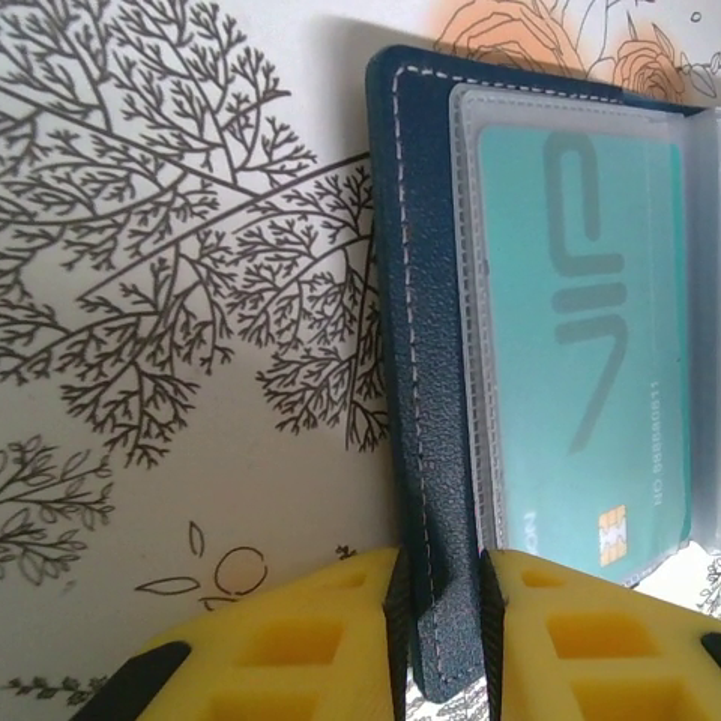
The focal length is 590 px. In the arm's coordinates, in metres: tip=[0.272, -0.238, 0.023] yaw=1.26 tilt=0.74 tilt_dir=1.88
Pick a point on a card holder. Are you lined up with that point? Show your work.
Card holder: pixel (418, 271)
Going straight down, the gripper lands at: (445, 575)
Offset right in the image ≈ -0.006 m
Offset up in the image ≈ 0.048 m
Image right, in the arm's axes = (cos(yaw), sin(yaw)) = (cos(1.26), sin(1.26)) = (0.306, 0.952)
Image up, in the arm's axes = (-sin(yaw), cos(yaw)) = (-0.952, 0.306)
Move = offset right × image right + offset up × image up = -0.006 × (0.306, 0.952) + 0.048 × (-0.952, 0.306) = (-0.048, 0.009) m
Goal = tip + move = (0.272, -0.238) + (-0.048, 0.009) = (0.224, -0.229) m
Length of the move = √((-0.048)² + 0.009²) = 0.049 m
Lined up (within 0.02 m)? 0.049 ≥ 0.02, so no
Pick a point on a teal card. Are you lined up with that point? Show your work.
Teal card: pixel (588, 346)
Going straight down, the gripper lands at: (445, 575)
Offset right in the image ≈ 0.030 m
Offset up in the image ≈ 0.036 m
Image right, in the arm's axes = (cos(yaw), sin(yaw)) = (cos(1.26), sin(1.26)) = (0.306, 0.952)
Image up, in the arm's axes = (-sin(yaw), cos(yaw)) = (-0.952, 0.306)
Move = offset right × image right + offset up × image up = 0.030 × (0.306, 0.952) + 0.036 × (-0.952, 0.306) = (-0.025, 0.040) m
Goal = tip + move = (0.272, -0.238) + (-0.025, 0.040) = (0.247, -0.198) m
Length of the move = √((-0.025)² + 0.040²) = 0.047 m
Lined up (within 0.02 m)? 0.047 ≥ 0.02, so no
